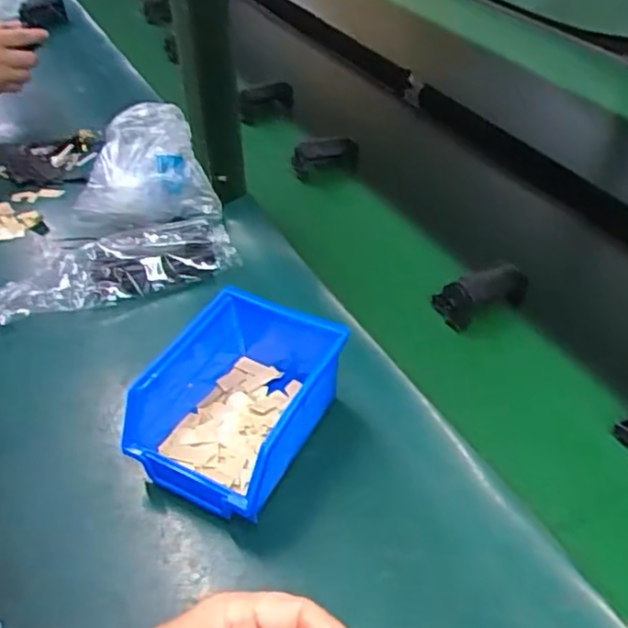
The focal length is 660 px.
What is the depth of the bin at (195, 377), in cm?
48.1
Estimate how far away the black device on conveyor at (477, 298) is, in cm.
57.8
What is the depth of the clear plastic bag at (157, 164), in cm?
68.0
